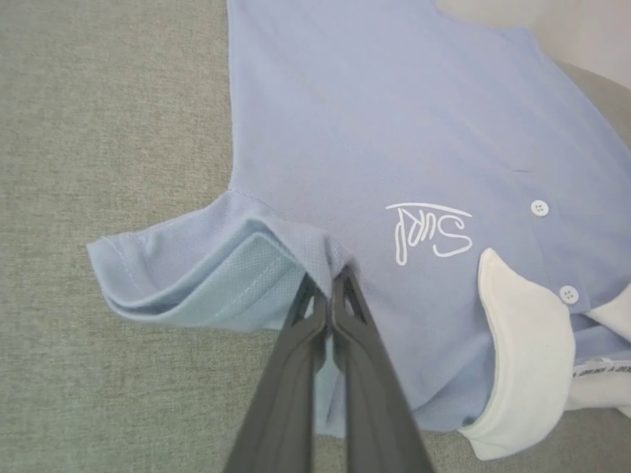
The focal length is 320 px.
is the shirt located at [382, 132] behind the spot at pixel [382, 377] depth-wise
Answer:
Yes
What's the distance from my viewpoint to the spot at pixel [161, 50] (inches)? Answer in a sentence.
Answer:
The z-distance from the camera to the spot at pixel [161, 50] is 8.1 in.
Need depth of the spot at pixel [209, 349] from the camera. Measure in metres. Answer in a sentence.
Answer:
In this image, the depth of the spot at pixel [209, 349] is roughly 0.143 m.
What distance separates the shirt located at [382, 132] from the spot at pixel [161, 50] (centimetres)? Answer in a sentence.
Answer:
The spot at pixel [161, 50] lies at a distance from the shirt located at [382, 132] of about 14.7 cm.
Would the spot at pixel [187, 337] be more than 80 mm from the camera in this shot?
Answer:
Yes
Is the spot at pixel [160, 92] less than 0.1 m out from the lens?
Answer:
No
